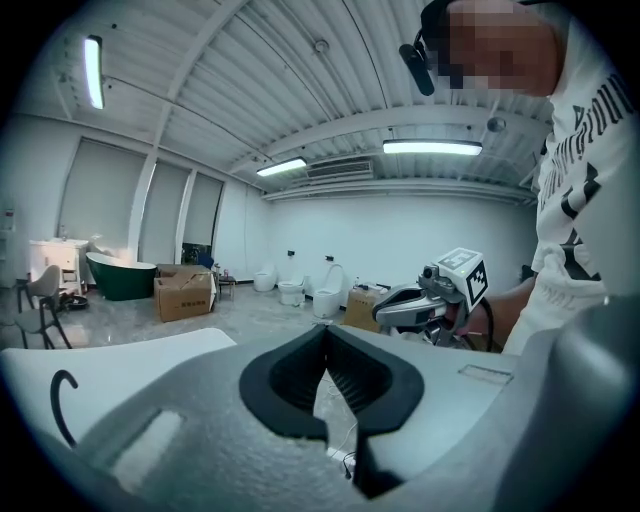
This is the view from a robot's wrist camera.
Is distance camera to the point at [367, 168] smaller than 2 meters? no
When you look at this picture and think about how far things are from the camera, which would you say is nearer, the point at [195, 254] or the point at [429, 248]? the point at [429, 248]
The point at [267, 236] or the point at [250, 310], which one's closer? the point at [250, 310]
